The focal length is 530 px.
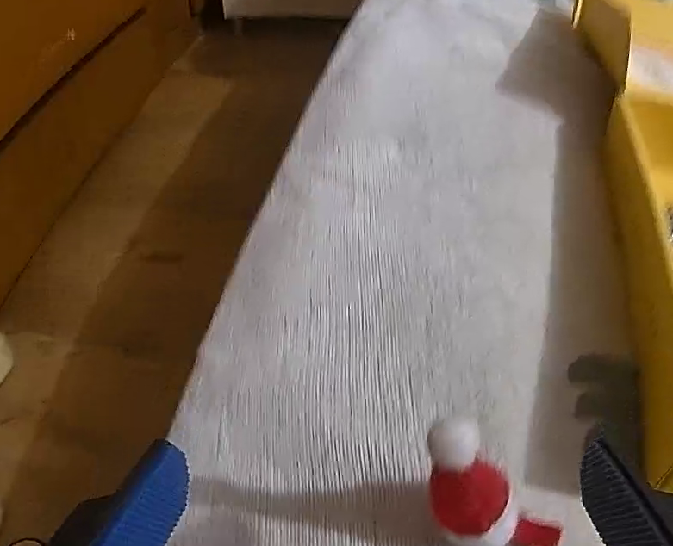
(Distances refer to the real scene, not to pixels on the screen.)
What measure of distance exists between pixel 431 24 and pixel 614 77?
213mm

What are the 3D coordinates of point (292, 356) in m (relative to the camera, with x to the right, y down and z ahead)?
(-0.020, 0.038, 0.242)

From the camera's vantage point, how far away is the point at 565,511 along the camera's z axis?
170 millimetres

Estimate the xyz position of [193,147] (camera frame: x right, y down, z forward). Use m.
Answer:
(-0.307, -0.268, 1.090)

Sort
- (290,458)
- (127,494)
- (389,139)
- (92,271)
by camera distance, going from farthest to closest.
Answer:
(92,271), (389,139), (290,458), (127,494)

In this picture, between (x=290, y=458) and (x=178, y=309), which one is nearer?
(x=290, y=458)

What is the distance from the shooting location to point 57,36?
667mm

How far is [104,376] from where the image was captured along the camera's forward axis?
2.413ft

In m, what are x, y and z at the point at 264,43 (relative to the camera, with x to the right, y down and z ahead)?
(-0.213, -0.663, 1.432)

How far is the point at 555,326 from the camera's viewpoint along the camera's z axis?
0.740 feet

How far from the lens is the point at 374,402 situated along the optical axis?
0.216 meters

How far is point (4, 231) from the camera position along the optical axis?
704 mm

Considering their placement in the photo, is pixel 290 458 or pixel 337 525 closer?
pixel 337 525

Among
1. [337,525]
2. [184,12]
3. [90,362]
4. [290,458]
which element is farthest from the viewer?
[184,12]

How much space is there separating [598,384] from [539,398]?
0.029 meters

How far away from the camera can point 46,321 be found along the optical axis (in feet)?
2.628

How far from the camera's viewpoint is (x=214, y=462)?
217 millimetres

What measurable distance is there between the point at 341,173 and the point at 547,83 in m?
0.183

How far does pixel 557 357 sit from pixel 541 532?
81 millimetres

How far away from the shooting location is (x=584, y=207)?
0.904 feet

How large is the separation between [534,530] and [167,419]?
620 mm

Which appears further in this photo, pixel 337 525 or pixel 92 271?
pixel 92 271

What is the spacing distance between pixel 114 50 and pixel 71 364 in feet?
1.878
